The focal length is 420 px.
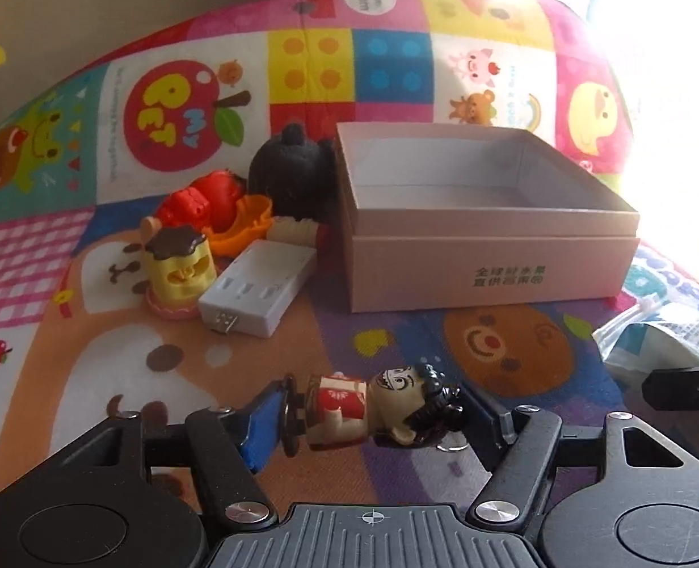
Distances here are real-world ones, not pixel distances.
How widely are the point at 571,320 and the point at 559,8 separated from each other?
1.810ft

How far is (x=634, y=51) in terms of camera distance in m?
1.815

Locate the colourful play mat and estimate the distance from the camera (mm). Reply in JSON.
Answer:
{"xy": [87, 343], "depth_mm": 230}

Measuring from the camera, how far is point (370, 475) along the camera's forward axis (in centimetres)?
16.8

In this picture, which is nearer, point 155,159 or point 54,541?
point 54,541

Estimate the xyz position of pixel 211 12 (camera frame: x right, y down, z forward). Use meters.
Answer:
(-0.181, -0.348, 0.445)

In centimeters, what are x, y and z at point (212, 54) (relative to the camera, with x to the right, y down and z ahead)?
(-15.7, -25.8, 41.2)

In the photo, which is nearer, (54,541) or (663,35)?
(54,541)

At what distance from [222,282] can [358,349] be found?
9.3 cm

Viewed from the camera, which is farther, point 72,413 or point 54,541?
point 72,413

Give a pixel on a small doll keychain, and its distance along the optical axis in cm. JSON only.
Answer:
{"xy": [370, 408], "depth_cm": 13.3}

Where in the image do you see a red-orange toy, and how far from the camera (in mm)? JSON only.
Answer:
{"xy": [211, 207], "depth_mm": 307}

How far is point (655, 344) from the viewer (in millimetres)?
142

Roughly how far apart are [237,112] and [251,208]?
0.177 m

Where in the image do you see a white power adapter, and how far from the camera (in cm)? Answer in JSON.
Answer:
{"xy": [257, 295], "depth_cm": 24.1}

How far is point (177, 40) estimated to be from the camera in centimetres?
41.3

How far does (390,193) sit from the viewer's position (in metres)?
0.393

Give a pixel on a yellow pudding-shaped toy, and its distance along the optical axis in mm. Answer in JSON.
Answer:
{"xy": [179, 272], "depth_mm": 248}

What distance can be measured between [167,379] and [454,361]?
0.156 metres

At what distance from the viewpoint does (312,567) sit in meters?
0.049

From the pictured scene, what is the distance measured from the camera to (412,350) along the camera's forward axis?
0.757 feet

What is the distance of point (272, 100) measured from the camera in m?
0.434
